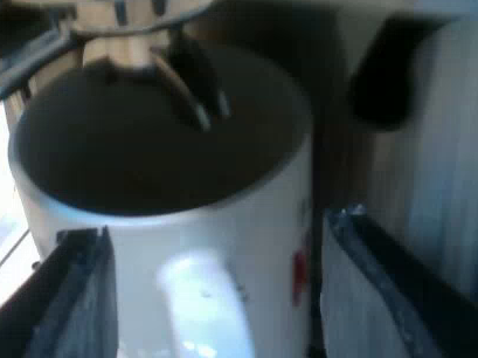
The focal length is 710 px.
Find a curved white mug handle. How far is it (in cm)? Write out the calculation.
Position in the image: (213, 338)
Edge pixels: (172, 325), (243, 309)
Span in the image = √((243 - 172)² + (325 - 309)²) = 73 px
Physical span ≈ 1.6 cm
Depth = focal length × physical span / span in the image = 710 × 1.6 / 73 = 15.6 cm
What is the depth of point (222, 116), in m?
0.186
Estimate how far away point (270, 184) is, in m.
0.178
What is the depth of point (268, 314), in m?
0.202
